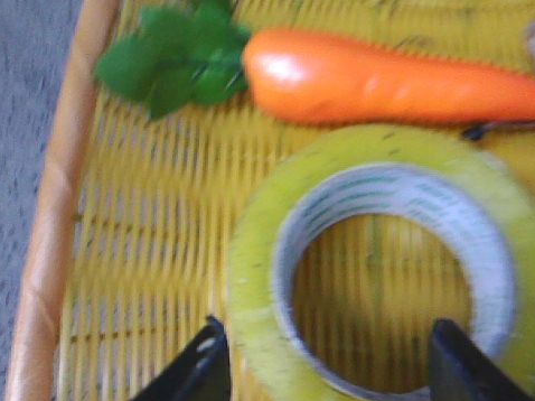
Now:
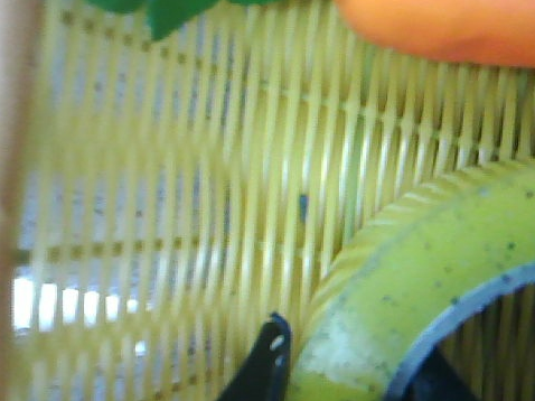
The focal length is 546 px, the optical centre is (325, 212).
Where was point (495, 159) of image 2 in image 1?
hidden
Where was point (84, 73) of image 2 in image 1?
[113, 133]
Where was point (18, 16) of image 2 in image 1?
[83, 104]
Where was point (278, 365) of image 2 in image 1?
on the gripper
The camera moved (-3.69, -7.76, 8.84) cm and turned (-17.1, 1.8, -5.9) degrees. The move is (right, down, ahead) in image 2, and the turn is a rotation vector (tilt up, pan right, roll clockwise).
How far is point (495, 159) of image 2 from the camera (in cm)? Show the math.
Match in image 1: hidden, so can't triangulate
Estimated depth ≈ 16.1 cm
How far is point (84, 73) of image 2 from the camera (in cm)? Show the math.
Match in image 1: (113, 133)
Lens distortion: small
Corrected for the turn = (113, 133) rotated by (17.1, -1.8, 5.9) degrees = (89, -75)
Shift in y = -75 − 73 = -148 px
Pixels from centre = -75 − 212 = -287 px
Depth = (focal length × move down − pixels from centre × move ahead) / shift = (546 × (-7.76) − (-287) × 8.84) / (-148) = (-4236.96 − (-2537.08)) / (-148) = -1699.88 / (-148) = 11.5 cm
